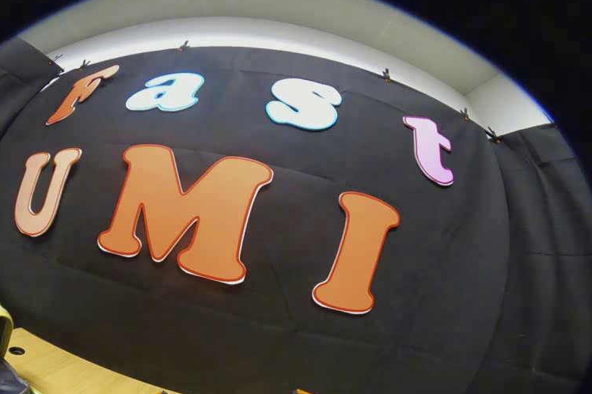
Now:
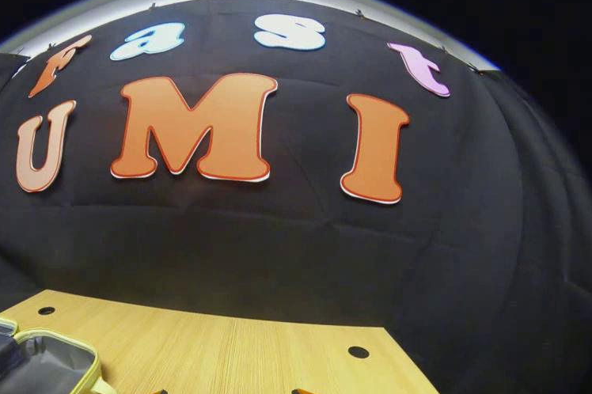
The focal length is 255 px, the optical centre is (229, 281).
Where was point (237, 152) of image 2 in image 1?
[217, 250]
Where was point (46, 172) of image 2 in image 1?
[41, 220]
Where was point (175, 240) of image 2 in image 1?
[145, 320]
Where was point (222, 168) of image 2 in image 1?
[200, 265]
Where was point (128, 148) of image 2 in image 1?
[118, 221]
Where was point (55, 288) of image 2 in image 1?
[28, 329]
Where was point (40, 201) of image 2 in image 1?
[31, 245]
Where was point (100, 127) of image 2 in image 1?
[98, 189]
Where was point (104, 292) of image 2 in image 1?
[74, 349]
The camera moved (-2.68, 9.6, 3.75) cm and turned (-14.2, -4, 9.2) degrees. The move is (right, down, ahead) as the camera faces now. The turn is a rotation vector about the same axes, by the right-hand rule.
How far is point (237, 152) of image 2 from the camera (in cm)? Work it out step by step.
Match in image 1: (217, 250)
Lens distortion: too large to triangulate
Depth by eye ≈ 46.5 cm
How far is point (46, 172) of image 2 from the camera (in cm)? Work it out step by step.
Match in image 1: (41, 220)
Lens distortion: too large to triangulate
Depth by eye ≈ 53.0 cm
